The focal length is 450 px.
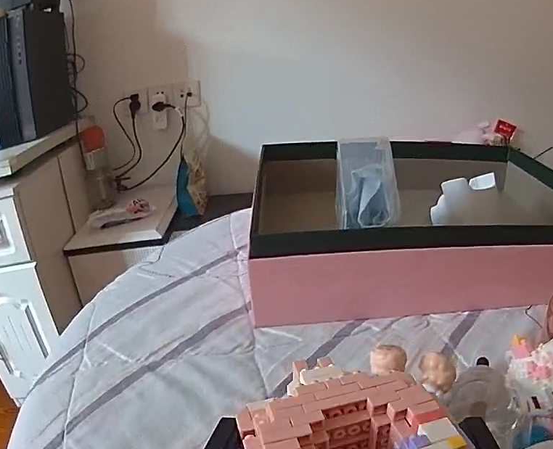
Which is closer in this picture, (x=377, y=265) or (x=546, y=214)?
(x=377, y=265)

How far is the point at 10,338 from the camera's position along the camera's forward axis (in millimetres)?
1052

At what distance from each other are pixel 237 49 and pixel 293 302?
1.225 meters

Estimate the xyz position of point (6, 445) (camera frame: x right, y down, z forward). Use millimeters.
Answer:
(-819, 575, 1011)

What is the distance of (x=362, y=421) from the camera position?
102 mm

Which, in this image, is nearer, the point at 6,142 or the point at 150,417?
the point at 150,417

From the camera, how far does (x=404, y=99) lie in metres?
1.388

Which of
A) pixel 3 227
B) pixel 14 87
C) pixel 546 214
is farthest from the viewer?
pixel 14 87

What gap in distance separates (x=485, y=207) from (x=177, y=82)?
121.6 cm

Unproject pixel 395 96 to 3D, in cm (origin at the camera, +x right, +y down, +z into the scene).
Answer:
(36.9, -42.7, 138.7)

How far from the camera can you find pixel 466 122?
1416 millimetres

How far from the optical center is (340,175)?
0.849 ft

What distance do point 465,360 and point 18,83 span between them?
1215 millimetres

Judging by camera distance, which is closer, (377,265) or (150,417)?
(150,417)

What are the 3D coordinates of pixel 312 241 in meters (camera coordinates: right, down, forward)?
(0.020, 0.009, 0.250)

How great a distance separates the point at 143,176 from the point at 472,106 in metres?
1.119

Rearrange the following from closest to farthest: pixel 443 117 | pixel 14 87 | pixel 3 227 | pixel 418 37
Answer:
pixel 3 227 → pixel 14 87 → pixel 418 37 → pixel 443 117

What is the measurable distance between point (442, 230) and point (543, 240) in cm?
7.1

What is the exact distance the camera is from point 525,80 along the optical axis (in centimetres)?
135.3

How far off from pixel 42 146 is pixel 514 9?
1.499 m

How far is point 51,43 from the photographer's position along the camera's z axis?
111.5 centimetres

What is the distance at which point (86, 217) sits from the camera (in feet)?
4.227

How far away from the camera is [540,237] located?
0.809ft
